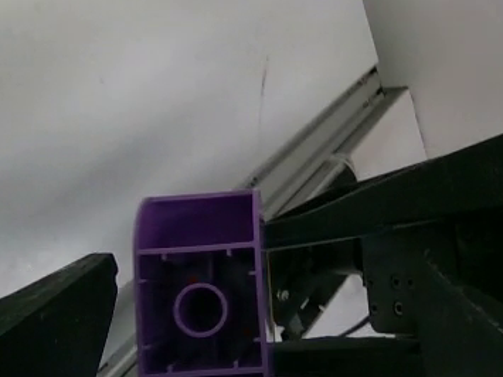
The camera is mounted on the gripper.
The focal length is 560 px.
Please find the distance between the purple lego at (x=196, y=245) and the gripper's fingertips. (in cm) Answer: ~1.9 cm
